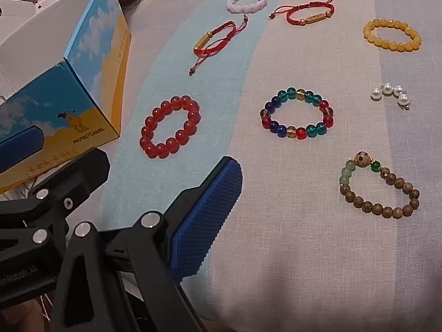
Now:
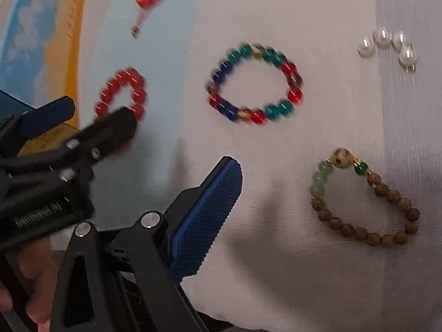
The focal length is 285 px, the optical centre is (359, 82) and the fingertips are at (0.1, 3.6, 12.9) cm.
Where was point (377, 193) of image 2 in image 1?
[387, 182]
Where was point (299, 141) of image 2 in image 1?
[331, 149]
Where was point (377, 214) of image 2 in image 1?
[388, 196]
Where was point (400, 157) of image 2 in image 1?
[402, 159]
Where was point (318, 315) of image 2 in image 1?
[341, 286]
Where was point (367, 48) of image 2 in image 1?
[377, 94]
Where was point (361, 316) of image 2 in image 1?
[378, 285]
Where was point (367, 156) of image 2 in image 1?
[379, 158]
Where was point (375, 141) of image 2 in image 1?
[384, 149]
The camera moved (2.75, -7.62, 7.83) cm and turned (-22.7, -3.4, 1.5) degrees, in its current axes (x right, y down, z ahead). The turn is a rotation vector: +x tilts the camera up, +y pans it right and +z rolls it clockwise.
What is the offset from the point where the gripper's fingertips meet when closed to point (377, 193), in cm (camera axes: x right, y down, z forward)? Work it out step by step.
Same point in image 1: (387, 182)
Lens distortion: small
Without the rotation = (387, 182) rotated by (22.7, 3.4, -1.5) degrees = (403, 65)
Shift in y = 65 − 193 = -128 px
Pixels from centre = 65 − 82 = -17 px
Depth = (focal length × move down − pixels from centre × move ahead) ÷ shift = (285 × (-7.62) − (-17) × 7.83) ÷ (-128) = (-2171.7 − (-133.11)) ÷ (-128) = -2038.59 ÷ (-128) = 15.9 cm
Right of the camera ≈ 1.0 cm
Down from the camera ≈ 6.6 cm
From the fingertips = (right, down, depth) − fingertips = (1.0, 6.6, 15.9) − (0.1, 3.6, 12.9) = (0.9, 3.0, 3.0) cm
Would the fingertips close on that exact spot? no
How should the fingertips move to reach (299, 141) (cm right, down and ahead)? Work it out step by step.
Same point in image 1: (331, 149)
Lens distortion: small
Without the rotation = (331, 149) rotated by (22.7, 3.4, -1.5) degrees = (349, 35)
Shift in y = 35 − 141 = -106 px
Pixels from centre = 35 − 82 = -47 px
Depth = (focal length × move down − pixels from centre × move ahead) ÷ shift = (285 × (-7.62) − (-47) × 7.83) ÷ (-106) = (-2171.7 − (-368.01)) ÷ (-106) = -1803.69 ÷ (-106) = 17.0 cm
Right of the camera = (x − centre x) × depth ÷ focal length = (299 − 359) × 17.0 ÷ 285 = -3.6 cm
Down from the camera = (y − centre y) × depth ÷ focal length = (141 − 82) × 17.0 ÷ 285 = 3.5 cm
From the fingertips = (right, down, depth) − fingertips = (-3.6, 3.5, 17.0) − (0.1, 3.6, 12.9) = (-3.7, -0.1, 4.1) cm
Would the fingertips close on that exact spot? no
